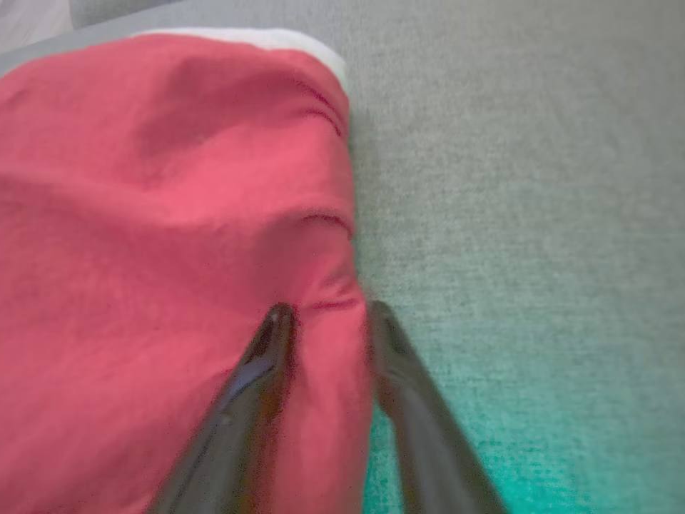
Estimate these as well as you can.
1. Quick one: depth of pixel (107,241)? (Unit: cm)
9.9 centimeters.
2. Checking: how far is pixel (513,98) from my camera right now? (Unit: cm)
13.6 centimeters.
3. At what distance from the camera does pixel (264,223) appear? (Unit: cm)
9.7 centimeters.
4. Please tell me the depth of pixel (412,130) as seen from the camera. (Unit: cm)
13.3 centimeters.
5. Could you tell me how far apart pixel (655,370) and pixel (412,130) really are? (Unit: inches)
4.0 inches.
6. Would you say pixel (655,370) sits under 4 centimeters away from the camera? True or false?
False.
